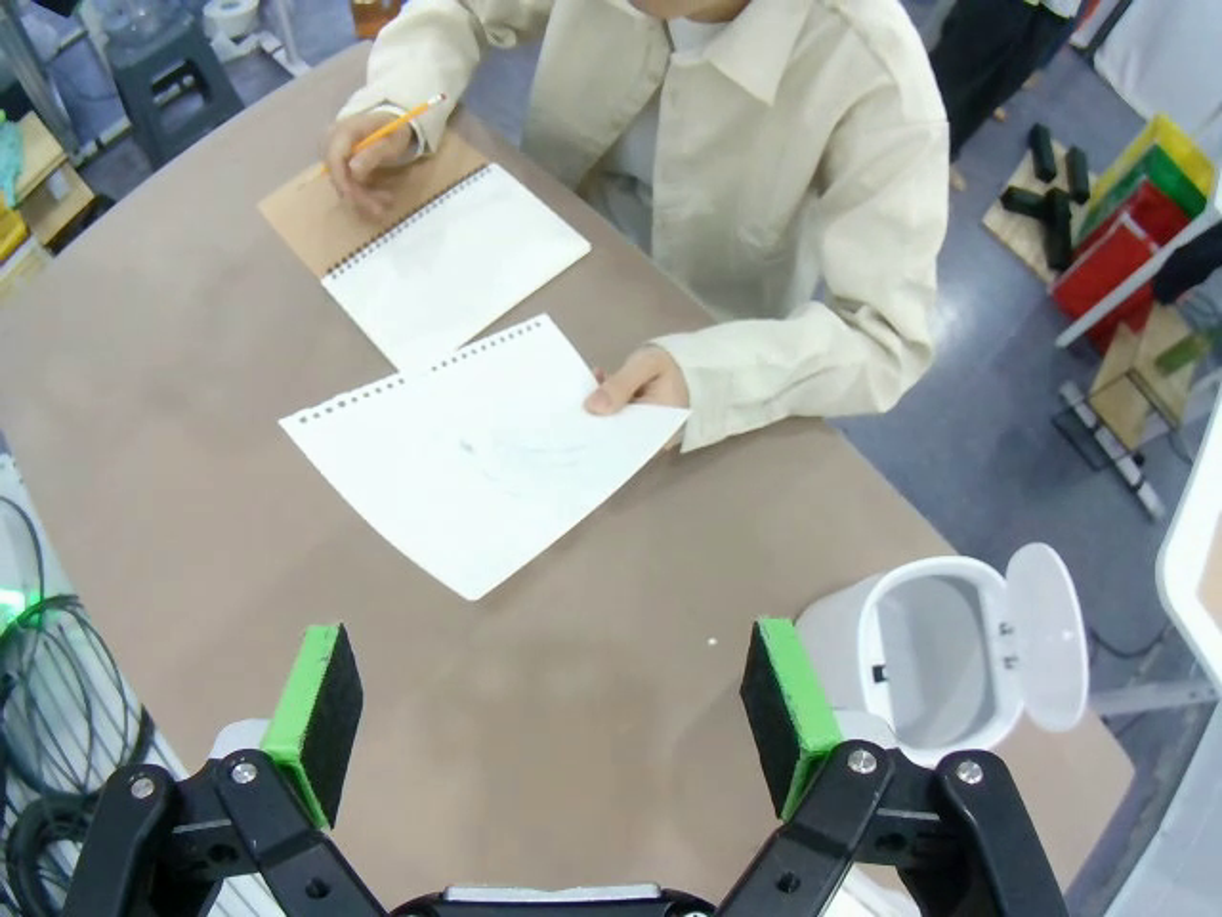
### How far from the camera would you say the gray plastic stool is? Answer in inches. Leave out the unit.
51.9

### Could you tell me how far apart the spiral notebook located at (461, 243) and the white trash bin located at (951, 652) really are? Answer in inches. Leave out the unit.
21.3

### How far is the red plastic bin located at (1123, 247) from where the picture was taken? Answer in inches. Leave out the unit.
57.8

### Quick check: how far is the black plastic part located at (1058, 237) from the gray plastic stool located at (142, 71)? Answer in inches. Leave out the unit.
107.5

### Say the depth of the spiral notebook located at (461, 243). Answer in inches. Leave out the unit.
23.8

